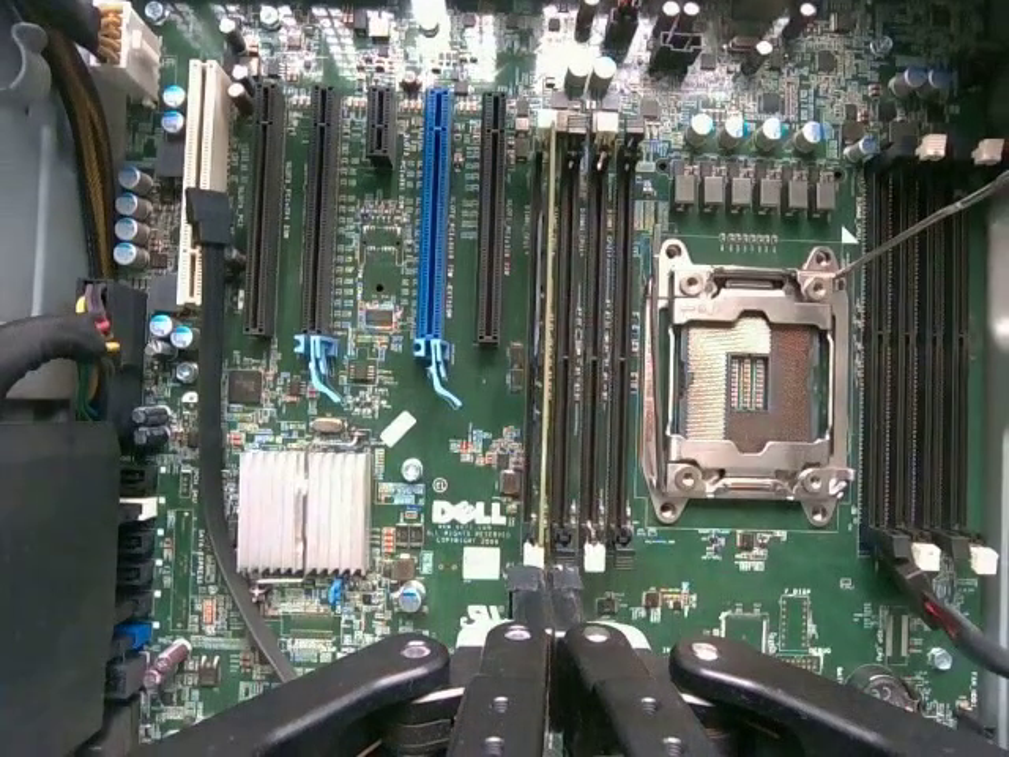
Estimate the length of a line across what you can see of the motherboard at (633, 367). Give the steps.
Real size ~ 31.0 cm
Edge pixels: (146, 370), (982, 365)
Apparent size = sqrt((982 - 146)**2 + (370 - 365)**2) = 836 px
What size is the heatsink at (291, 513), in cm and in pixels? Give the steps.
Real size ~ 4.5 cm
Edge pixels: (238, 513), (369, 513)
Apparent size = 369 - 238 = 131 px
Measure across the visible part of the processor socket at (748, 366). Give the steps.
Real size ~ 8.4 cm
Edge pixels: (746, 499), (751, 269)
Apparent size = sqrt((751 - 746)**2 + (499 - 269)**2) = 230 px
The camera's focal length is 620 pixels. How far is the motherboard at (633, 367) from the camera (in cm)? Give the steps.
Distance from the camera = focal length * real size / apparent size = 620 * 31.0 / 836 = 23.0 cm
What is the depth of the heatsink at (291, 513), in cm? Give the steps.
Distance from the camera = focal length * real size / apparent size = 620 * 4.5 / 131 = 21.3 cm
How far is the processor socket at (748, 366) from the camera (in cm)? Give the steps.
Distance from the camera = focal length * real size / apparent size = 620 * 8.4 / 230 = 22.6 cm
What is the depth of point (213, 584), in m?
0.223
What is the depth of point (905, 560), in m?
0.209
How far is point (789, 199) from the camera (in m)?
0.225
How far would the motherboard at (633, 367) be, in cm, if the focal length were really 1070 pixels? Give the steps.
Distance from the camera = focal length * real size / apparent size = 1070 * 31.0 / 836 = 39.7 cm
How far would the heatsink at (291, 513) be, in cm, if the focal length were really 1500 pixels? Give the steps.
Distance from the camera = focal length * real size / apparent size = 1500 * 4.5 / 131 = 51.5 cm
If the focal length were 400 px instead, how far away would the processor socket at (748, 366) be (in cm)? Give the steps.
Distance from the camera = focal length * real size / apparent size = 400 * 8.4 / 230 = 14.6 cm
